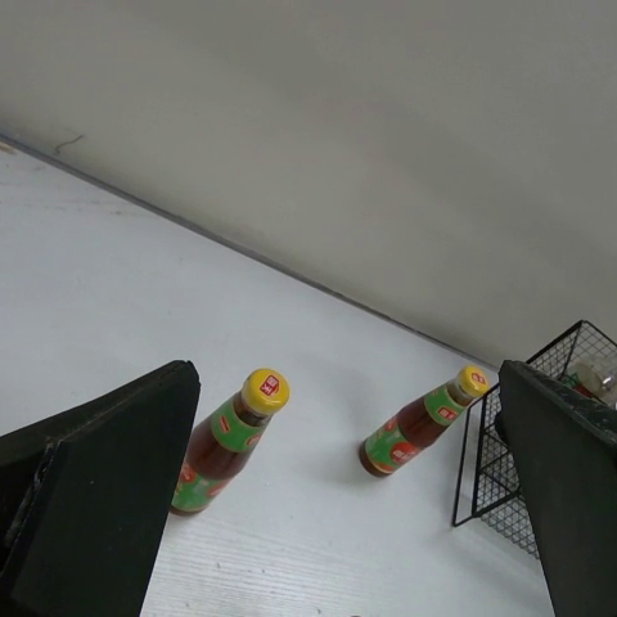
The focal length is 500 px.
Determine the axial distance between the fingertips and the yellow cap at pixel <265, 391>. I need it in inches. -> 3.9 in
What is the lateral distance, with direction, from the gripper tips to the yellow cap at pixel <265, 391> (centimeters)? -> left: 6.4 cm
